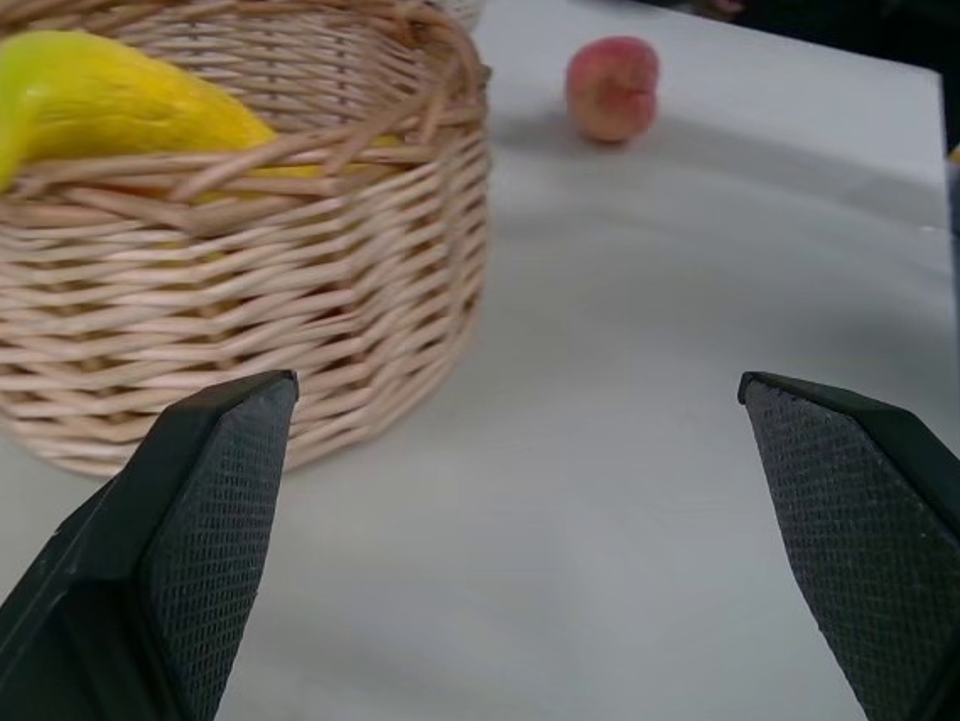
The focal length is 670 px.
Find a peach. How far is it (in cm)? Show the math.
Position in the image: (609, 88)
Edges: (612, 37), (612, 144)
Size in the image = 144 − 37 = 107 px
Real size ≈ 6.0 cm
Depth = focal length × real size ÷ size in the image = 670 × 6.0 ÷ 107 = 37.6 cm
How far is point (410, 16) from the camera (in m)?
0.251
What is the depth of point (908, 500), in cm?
6.6
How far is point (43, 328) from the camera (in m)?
0.163
